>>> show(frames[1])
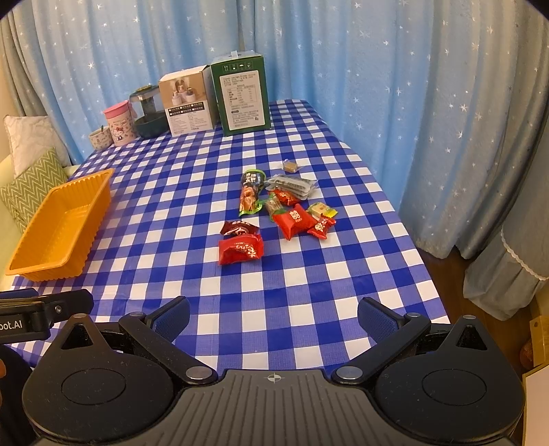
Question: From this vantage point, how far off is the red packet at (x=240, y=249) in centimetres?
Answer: 34.1 cm.

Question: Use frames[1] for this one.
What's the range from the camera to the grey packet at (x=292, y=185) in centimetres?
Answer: 43.3 cm.

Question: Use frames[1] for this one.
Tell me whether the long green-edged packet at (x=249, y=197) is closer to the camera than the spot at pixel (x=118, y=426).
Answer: No.

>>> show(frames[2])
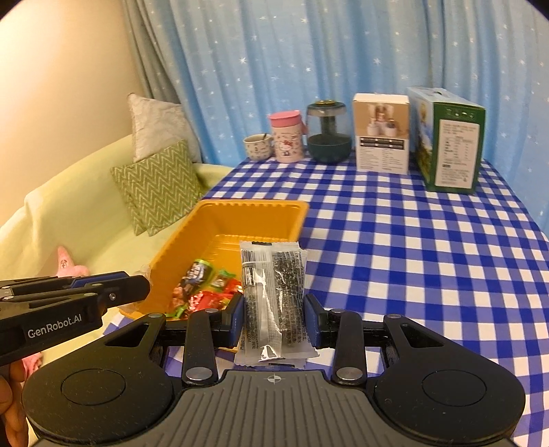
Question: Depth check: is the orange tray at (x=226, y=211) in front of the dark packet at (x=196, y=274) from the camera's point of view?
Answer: No.

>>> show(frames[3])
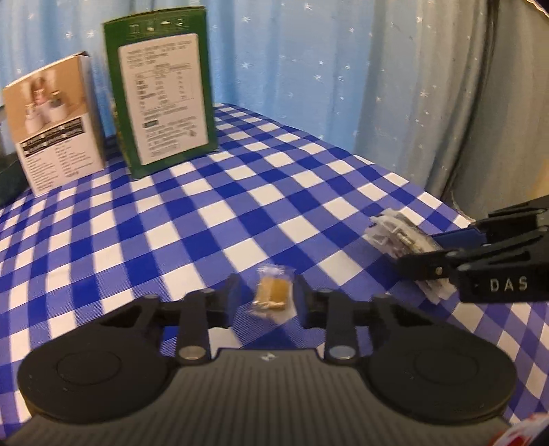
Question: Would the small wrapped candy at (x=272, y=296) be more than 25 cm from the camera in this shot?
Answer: No.

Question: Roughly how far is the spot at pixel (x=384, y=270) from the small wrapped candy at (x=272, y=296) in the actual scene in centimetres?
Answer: 10.0 cm.

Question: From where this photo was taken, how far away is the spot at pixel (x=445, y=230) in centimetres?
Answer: 23.0 cm.

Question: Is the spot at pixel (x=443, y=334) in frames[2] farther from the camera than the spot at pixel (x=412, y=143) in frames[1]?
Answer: No.

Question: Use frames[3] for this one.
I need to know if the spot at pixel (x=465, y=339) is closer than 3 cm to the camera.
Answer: No.

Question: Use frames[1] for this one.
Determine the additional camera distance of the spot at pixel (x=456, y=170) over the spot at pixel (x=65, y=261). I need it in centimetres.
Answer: 56.8 cm.

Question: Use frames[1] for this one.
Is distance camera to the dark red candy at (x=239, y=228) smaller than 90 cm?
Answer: Yes.

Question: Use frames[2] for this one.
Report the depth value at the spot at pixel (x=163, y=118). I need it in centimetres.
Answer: 120.8 cm.

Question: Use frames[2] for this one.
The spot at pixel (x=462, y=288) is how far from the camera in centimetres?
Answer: 30.1 cm.

